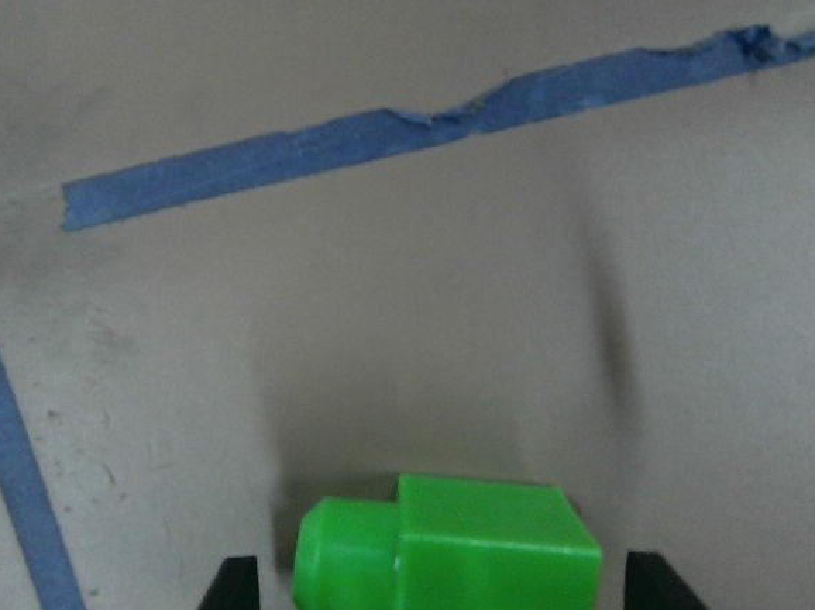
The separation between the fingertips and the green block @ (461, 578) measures 4.0 cm.
